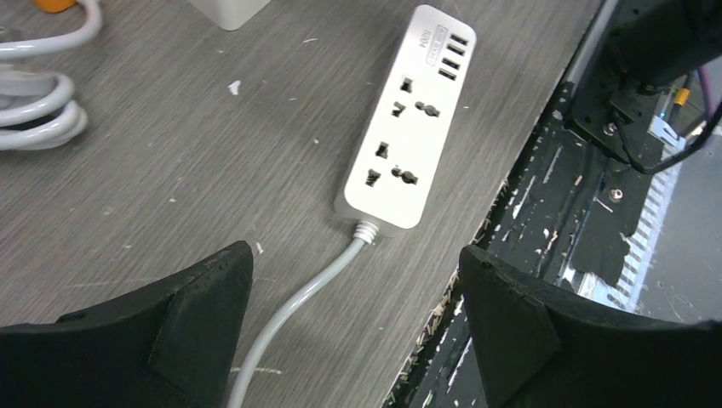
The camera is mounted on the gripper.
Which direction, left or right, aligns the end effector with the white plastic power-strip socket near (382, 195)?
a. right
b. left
a.
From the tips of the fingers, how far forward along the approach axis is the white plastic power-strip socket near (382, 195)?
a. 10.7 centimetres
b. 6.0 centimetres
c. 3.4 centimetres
b.
